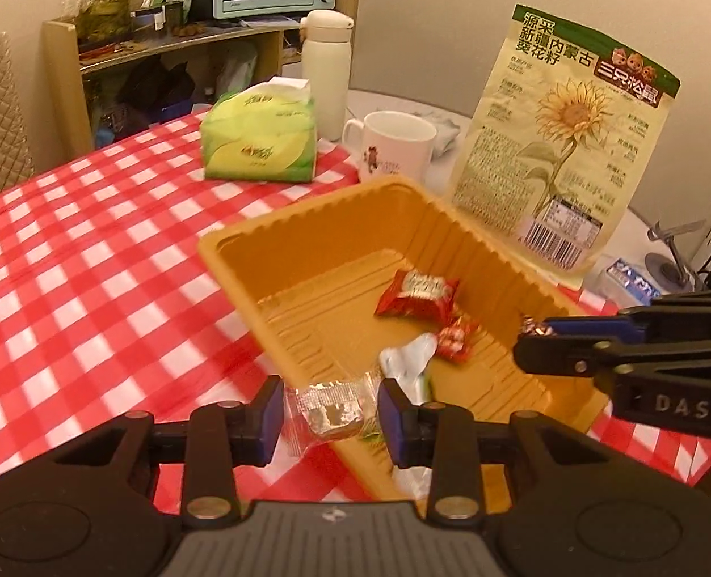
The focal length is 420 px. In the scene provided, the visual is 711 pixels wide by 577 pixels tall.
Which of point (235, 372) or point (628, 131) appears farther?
point (628, 131)

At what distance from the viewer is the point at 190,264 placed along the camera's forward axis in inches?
14.72

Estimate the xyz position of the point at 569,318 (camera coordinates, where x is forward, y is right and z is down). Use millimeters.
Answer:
(194, 108, 15)

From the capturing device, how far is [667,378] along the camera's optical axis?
0.11 metres

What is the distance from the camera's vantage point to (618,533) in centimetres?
4.7

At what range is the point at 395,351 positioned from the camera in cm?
31.0

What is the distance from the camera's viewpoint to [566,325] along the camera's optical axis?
18.8cm

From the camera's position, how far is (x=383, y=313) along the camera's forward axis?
1.174ft

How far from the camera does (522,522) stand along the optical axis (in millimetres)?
55

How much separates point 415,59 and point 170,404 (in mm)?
1216

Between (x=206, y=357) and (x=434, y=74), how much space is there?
1.14m

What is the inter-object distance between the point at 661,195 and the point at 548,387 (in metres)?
0.80

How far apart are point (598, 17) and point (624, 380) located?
1.01m

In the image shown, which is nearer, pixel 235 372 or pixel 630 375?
pixel 630 375

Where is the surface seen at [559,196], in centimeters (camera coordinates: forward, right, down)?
(39.5, 21.2, -9.4)

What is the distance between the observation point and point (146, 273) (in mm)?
359

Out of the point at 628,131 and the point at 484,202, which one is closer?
the point at 628,131
